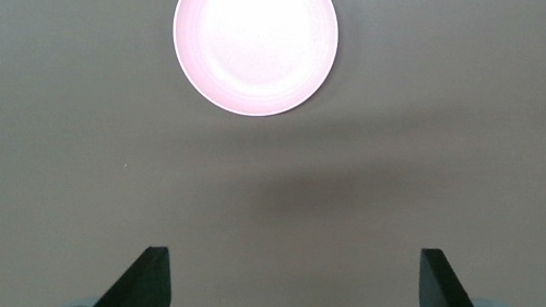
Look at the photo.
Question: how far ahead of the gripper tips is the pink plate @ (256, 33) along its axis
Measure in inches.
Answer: 14.5

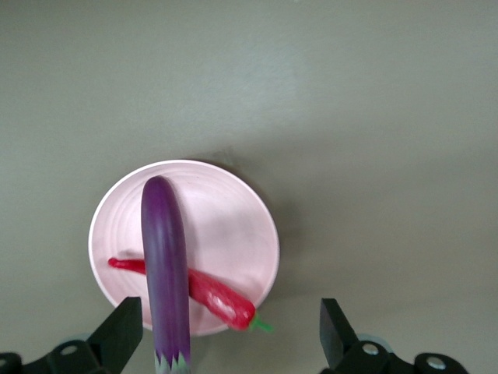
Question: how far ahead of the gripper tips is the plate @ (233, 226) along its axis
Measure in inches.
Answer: 6.5

